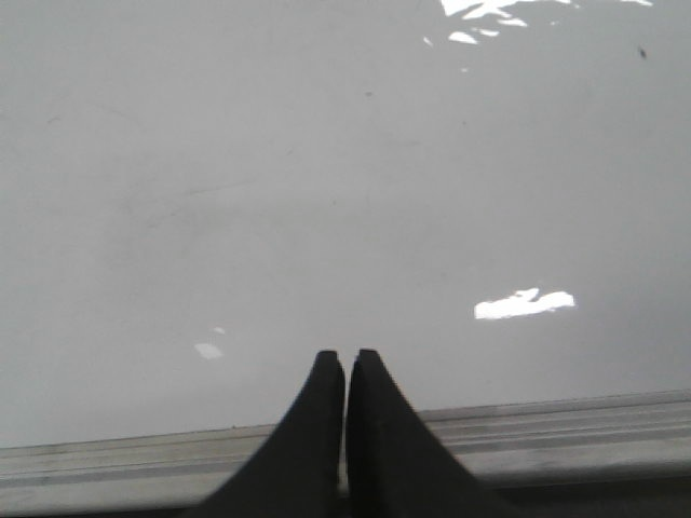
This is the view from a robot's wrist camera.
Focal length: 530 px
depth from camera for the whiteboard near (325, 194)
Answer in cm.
16.8
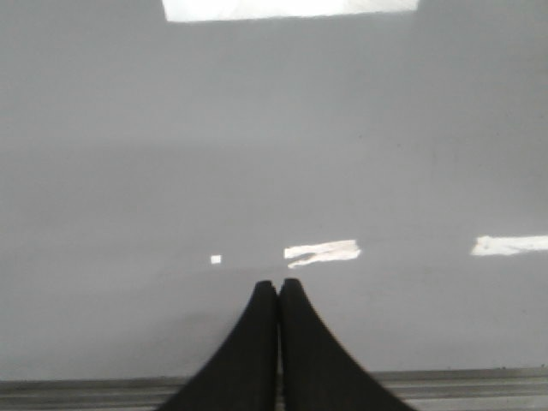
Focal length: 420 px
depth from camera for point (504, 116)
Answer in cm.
15.5
